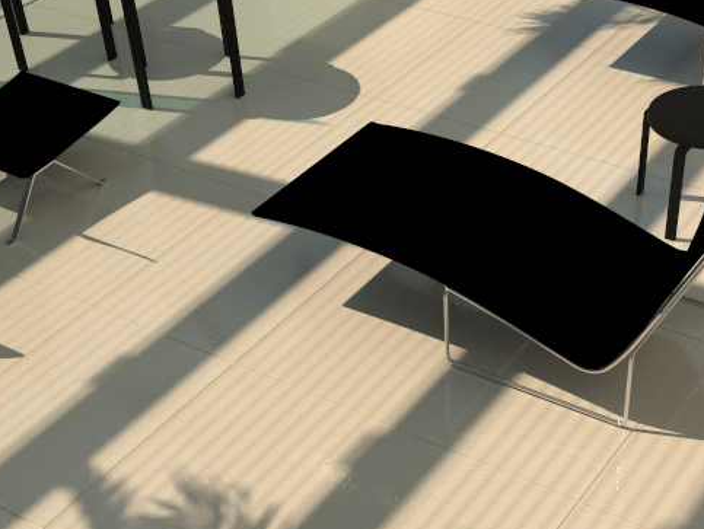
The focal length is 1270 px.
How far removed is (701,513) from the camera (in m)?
4.52

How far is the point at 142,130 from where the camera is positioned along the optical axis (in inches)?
284

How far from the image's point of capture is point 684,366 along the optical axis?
5.23 metres

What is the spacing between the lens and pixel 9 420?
524 centimetres

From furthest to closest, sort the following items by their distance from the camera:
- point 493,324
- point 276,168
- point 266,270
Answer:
point 276,168
point 266,270
point 493,324

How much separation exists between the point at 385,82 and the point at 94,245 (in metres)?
2.11

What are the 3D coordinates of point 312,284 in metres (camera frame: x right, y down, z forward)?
(-0.18, 0.10, 5.89)

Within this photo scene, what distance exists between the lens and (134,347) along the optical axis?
5.59m

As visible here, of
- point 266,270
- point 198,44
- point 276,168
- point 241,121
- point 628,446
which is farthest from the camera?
point 198,44

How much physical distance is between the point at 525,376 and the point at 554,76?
8.89 ft

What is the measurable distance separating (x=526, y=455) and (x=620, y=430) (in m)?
0.40

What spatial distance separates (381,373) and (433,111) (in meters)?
2.29

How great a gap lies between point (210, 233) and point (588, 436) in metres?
2.27

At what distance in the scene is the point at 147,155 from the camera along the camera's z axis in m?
6.97

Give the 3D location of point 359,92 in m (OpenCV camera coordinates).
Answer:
(0.05, -0.95, 7.42)

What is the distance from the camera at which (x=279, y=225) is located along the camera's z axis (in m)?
6.33

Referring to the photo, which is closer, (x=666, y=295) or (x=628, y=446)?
(x=666, y=295)

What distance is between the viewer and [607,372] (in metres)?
5.23

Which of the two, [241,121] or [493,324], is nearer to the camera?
[493,324]

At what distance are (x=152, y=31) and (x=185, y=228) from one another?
2298 millimetres

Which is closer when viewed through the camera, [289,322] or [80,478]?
[80,478]

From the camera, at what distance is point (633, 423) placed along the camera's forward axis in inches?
195

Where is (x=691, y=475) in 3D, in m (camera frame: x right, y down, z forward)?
(1.29, 0.79, 4.69)
